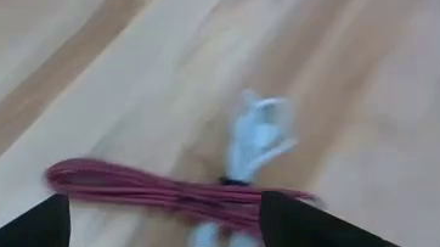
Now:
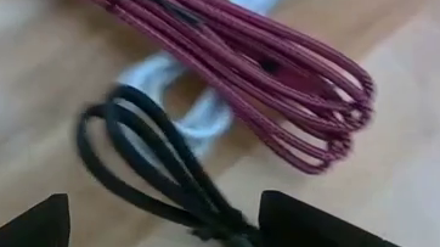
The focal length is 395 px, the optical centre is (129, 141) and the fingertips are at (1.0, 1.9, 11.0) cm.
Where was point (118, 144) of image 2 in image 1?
out of view
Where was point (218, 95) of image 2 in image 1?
[243, 233]
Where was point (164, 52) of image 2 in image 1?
[207, 222]
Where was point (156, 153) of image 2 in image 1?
out of view
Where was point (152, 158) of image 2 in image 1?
out of view
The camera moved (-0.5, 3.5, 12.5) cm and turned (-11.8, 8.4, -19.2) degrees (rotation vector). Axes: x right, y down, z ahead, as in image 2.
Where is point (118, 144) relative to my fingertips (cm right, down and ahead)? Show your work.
Same point in image 1: out of view, so can't triangulate
Depth ≈ 11.1 cm
Right of the camera = (x − centre x) × depth ÷ focal length = (118 − 129) × 11.1 ÷ 395 = -0.3 cm
Down from the camera = (y − centre y) × depth ÷ focal length = (144 − 141) × 11.1 ÷ 395 = 0.1 cm
Offset = (right, down, depth) − fingertips = (-0.3, 0.1, 11.1) − (1.0, 1.9, 11.0) = (-1.3, -1.8, 0.1) cm
Between the fingers? maybe
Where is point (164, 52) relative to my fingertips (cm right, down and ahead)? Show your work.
Same point in image 1: (207, 222)
Lens distortion: small
Without the rotation = (207, 222) rotated by (11.8, -8.4, 19.2) degrees = (131, 151)
Disparity in y = 151 − 52 = 99 px
Pixels from centre = 151 − 141 = 10 px
Depth = (focal length × move down − pixels from centre × move ahead) ÷ disparity = (395 × 3.5 − 10 × 12.5) ÷ 99 = (1382.5 − 125) ÷ 99 = 1257.5 ÷ 99 = 12.7 cm
Right of the camera = (x − centre x) × depth ÷ focal length = (164 − 129) × 12.7 ÷ 395 = 1.1 cm
Down from the camera = (y − centre y) × depth ÷ focal length = (52 − 141) × 12.7 ÷ 395 = -2.9 cm
Offset = (right, down, depth) − fingertips = (1.1, -2.9, 12.7) − (1.0, 1.9, 11.0) = (0.1, -4.8, 1.7) cm
Between the fingers? no
